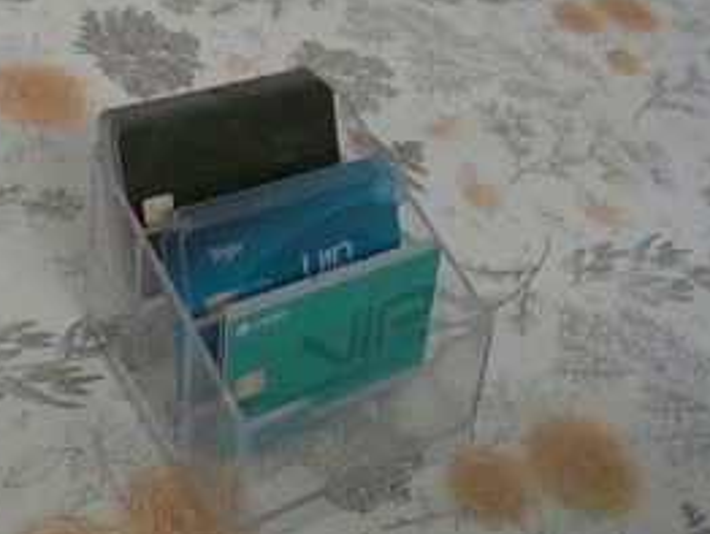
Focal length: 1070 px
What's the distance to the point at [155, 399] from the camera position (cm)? 33.1 centimeters
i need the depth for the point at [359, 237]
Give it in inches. 14.3 inches
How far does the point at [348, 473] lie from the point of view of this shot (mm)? 344 millimeters
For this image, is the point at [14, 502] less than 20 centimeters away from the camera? no
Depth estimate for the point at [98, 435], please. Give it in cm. 33.4 centimeters
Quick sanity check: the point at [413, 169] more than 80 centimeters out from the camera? no
